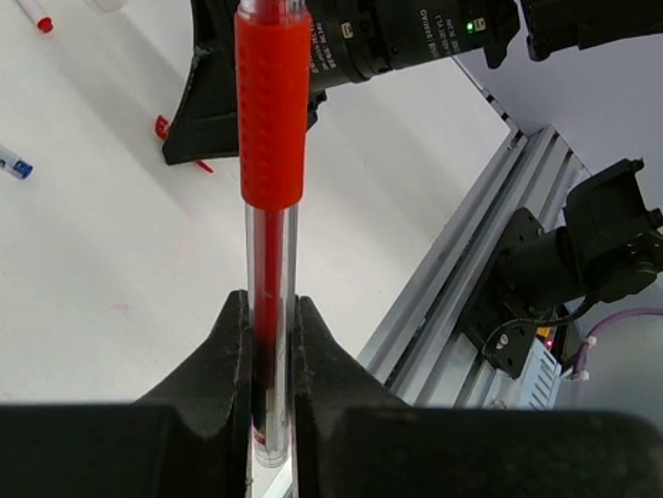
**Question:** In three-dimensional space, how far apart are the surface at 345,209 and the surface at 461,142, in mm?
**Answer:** Around 219 millimetres.

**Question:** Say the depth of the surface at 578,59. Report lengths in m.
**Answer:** It's about 0.698 metres away.

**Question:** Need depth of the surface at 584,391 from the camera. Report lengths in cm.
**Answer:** 53.8 centimetres from the camera.

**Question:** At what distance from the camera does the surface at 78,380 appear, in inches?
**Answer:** I'd say 10.5 inches.

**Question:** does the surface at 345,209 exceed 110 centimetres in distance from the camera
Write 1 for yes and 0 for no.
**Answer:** 0

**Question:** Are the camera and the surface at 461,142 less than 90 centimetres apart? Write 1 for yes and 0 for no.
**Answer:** 1

